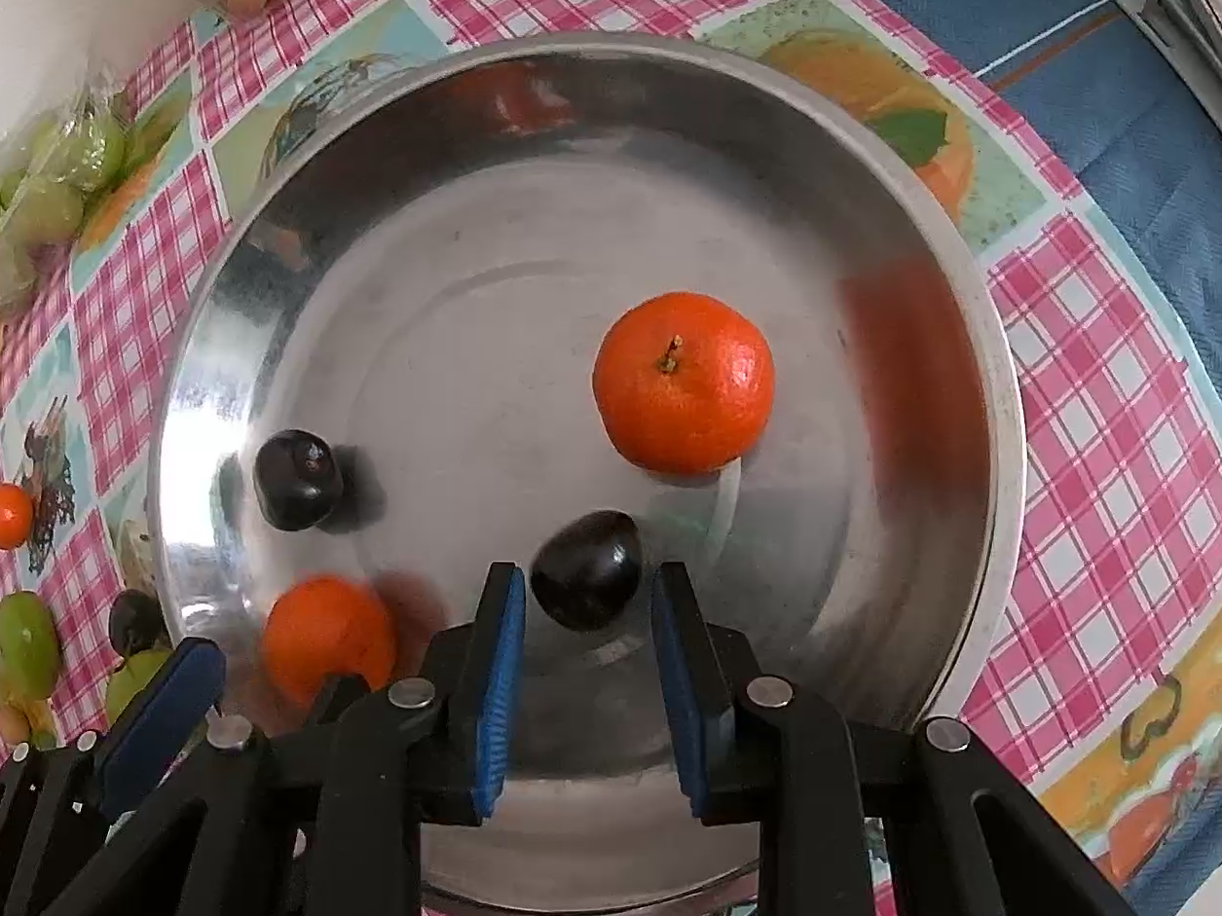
The large steel plate at (925, 616) and the dark plum at (587, 568) sit about 2.9 inches from each other.
Side to side, the width of the dark plum at (587, 568) is about 1.0 inches.
In camera coordinates, the blurred mandarin at (326, 640) has a depth of 5.4 inches.
In this image, the depth of the large steel plate at (925, 616) is roughly 4.2 inches.
